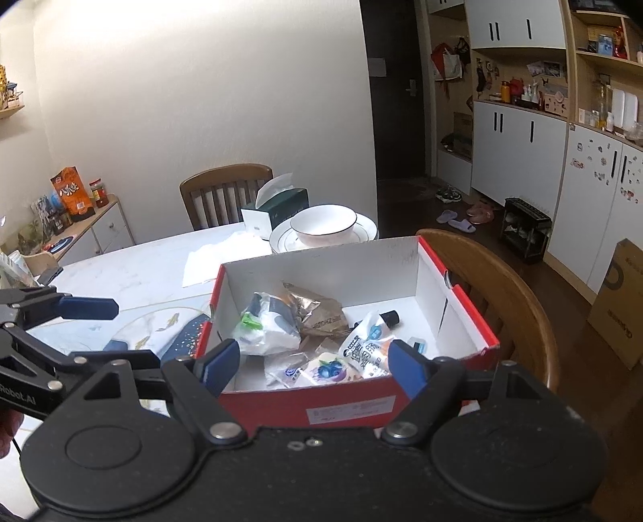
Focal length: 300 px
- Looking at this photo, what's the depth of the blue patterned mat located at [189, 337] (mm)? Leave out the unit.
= 437
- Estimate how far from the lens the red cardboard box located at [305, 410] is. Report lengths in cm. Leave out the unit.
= 24.1
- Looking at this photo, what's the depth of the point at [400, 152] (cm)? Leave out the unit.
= 288.3
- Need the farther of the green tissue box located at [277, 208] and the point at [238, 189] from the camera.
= point at [238, 189]
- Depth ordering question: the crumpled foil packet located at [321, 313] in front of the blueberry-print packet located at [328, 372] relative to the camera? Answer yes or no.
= No
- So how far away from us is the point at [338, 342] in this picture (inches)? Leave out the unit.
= 15.5
